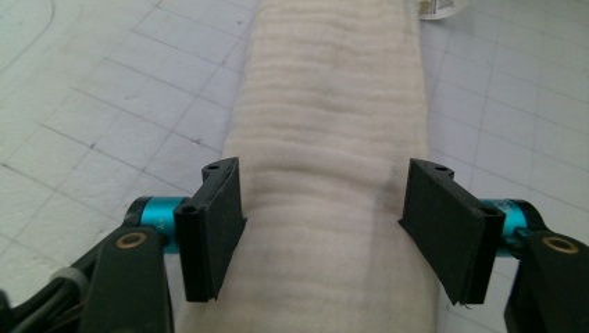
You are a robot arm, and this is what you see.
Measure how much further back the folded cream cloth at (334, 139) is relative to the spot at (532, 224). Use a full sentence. From the viewpoint, the folded cream cloth at (334, 139) is farther than the spot at (532, 224) by approximately 2.0in.
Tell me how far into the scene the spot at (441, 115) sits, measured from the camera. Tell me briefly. Measured from the camera, the spot at (441, 115) is 5.3in away.
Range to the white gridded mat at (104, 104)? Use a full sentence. The distance between the lens and the white gridded mat at (104, 104) is 4.9in.
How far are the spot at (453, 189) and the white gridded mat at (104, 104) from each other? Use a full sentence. A string stretched from the spot at (453, 189) to the white gridded mat at (104, 104) would measure 5.3in.
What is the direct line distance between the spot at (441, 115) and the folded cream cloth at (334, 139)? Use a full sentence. As the crow flies, the spot at (441, 115) to the folded cream cloth at (334, 139) is 2.1in.
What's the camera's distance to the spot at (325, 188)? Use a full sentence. Looking through the camera, the spot at (325, 188) is about 4.5in away.
